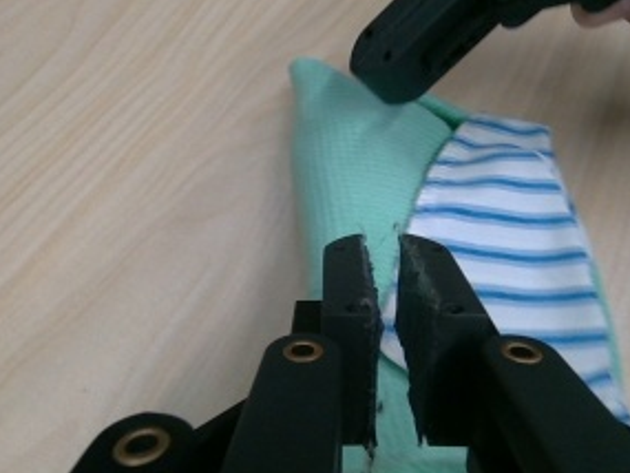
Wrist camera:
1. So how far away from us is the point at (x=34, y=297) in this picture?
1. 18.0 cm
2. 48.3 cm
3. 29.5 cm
1.
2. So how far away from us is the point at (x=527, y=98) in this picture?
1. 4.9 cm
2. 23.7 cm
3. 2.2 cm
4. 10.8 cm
2.
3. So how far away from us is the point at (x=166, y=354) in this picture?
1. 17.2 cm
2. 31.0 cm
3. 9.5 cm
1.
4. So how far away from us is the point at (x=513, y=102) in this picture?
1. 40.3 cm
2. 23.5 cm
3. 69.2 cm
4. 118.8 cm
2.
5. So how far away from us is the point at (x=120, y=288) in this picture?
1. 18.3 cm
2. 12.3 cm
1.
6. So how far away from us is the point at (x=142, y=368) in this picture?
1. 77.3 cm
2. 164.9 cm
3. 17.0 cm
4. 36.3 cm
3.
